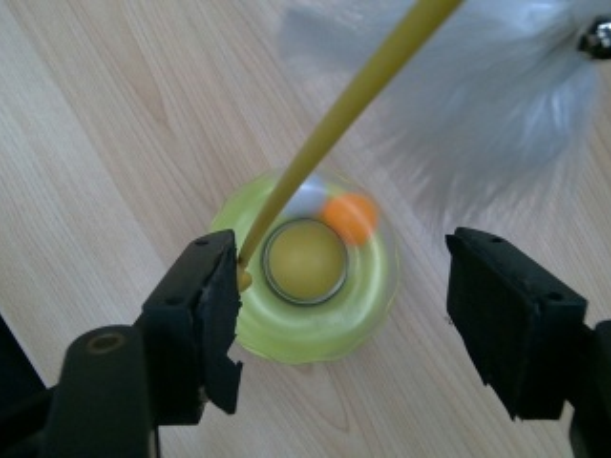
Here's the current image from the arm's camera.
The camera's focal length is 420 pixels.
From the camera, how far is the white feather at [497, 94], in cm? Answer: 24.6 cm
